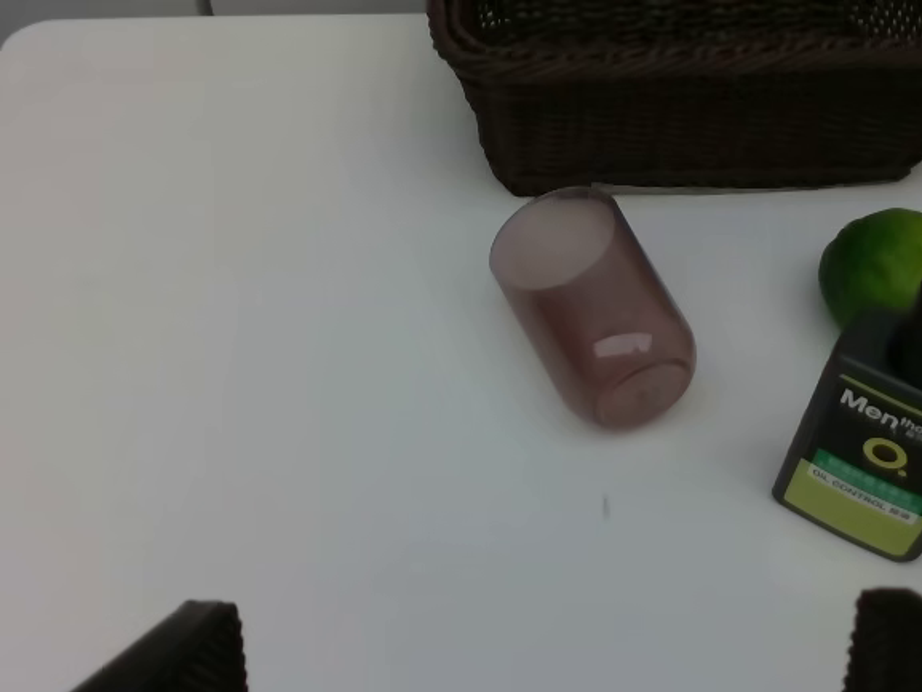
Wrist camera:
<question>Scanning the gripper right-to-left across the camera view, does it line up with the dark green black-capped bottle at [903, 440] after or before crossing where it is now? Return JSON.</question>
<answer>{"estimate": "before"}</answer>
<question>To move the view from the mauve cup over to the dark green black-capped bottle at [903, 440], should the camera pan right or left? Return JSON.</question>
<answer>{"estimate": "right"}</answer>
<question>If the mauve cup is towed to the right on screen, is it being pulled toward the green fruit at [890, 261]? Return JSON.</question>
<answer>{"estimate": "yes"}</answer>
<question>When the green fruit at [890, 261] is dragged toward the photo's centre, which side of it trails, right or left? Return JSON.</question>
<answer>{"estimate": "right"}</answer>
